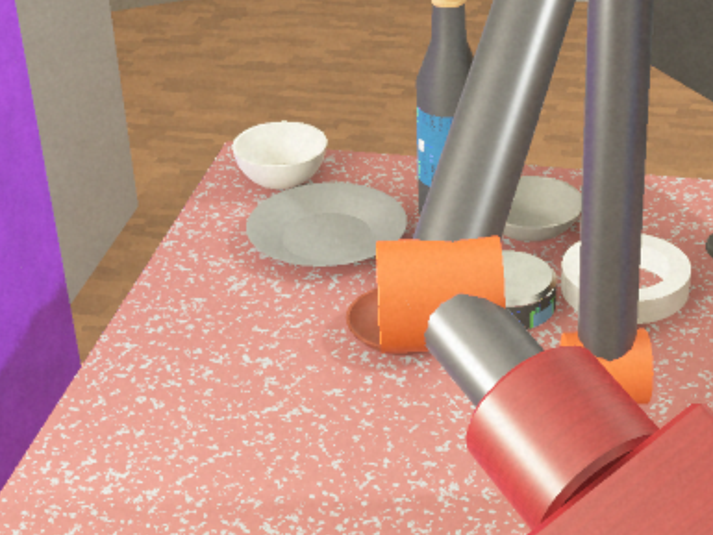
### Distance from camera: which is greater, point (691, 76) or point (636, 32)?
Of the pair point (691, 76) and point (636, 32), the one farther out is point (691, 76).

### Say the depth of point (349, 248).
Seen from the camera, point (349, 248) lies at a depth of 4.7 feet.

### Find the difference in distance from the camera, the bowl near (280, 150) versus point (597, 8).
Seen from the camera, the bowl near (280, 150) lies further off than point (597, 8) by about 2.1 feet.

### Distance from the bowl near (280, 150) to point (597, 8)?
The straight-line distance between point (597, 8) and the bowl near (280, 150) is 2.2 feet.

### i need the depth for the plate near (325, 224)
From where the picture was taken, the plate near (325, 224) is about 4.8 feet away.

